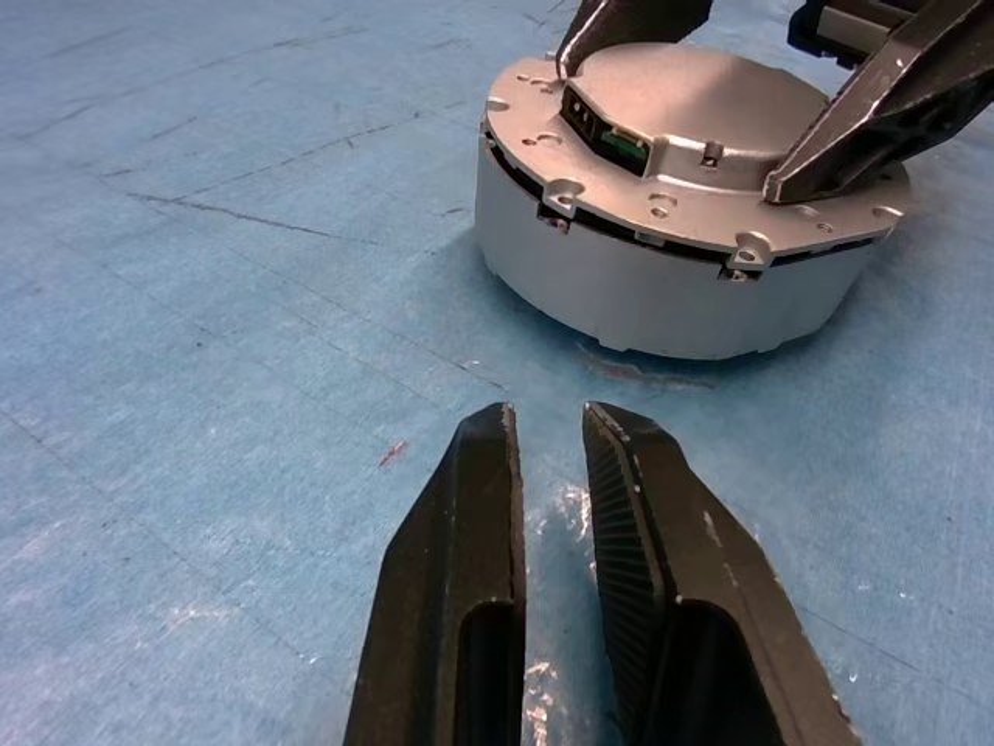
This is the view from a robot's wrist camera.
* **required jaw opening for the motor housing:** 0.088 m.
